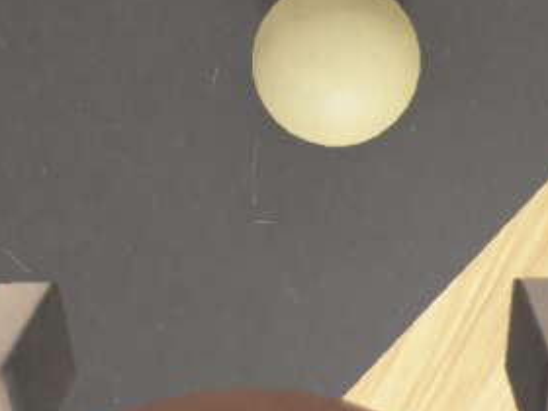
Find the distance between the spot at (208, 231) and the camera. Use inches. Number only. 12.7
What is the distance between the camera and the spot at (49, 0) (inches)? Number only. 12.6
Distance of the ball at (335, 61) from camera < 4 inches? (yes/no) no
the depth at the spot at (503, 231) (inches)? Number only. 11.3
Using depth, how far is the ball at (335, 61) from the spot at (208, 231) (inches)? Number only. 4.5
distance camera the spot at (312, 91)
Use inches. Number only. 9.3
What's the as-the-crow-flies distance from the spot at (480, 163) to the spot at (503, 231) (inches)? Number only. 1.1
